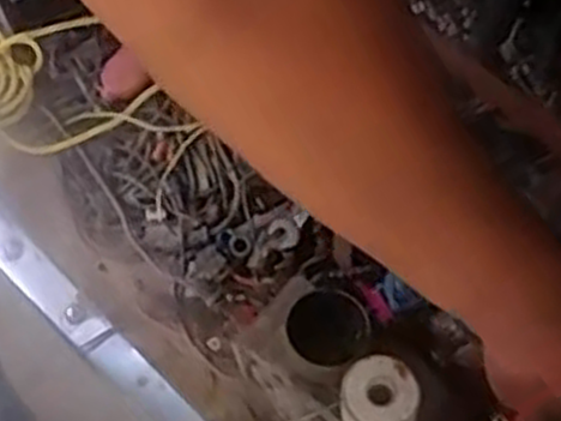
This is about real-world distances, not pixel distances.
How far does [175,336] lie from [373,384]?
28.8cm

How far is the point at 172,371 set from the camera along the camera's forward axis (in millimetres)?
905

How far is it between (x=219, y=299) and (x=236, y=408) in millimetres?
106

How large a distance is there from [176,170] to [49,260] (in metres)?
0.158

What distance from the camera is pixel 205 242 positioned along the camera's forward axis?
0.947 m

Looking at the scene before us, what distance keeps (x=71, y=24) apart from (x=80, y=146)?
0.539ft

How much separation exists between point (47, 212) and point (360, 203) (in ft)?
2.149

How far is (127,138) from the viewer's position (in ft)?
3.293

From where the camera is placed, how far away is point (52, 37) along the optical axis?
3.509ft

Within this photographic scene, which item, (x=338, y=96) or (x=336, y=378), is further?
(x=336, y=378)

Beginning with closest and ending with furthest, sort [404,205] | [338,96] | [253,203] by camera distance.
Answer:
[338,96] < [404,205] < [253,203]

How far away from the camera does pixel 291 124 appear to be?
1.201 feet

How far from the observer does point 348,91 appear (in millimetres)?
359

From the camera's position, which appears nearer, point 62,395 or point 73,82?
point 73,82

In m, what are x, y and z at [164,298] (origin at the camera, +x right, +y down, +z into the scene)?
(-0.113, 0.085, 0.930)

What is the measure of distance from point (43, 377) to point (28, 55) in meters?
0.564

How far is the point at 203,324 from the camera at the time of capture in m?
0.916

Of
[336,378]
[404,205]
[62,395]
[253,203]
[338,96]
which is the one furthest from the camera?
[62,395]

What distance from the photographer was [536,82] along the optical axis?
0.518m

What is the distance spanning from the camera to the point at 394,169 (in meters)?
0.385

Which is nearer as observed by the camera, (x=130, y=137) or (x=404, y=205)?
(x=404, y=205)

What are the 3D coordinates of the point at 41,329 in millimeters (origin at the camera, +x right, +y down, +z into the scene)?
(-362, 180, 1444)

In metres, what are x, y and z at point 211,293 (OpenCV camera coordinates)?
(-0.067, 0.080, 0.929)
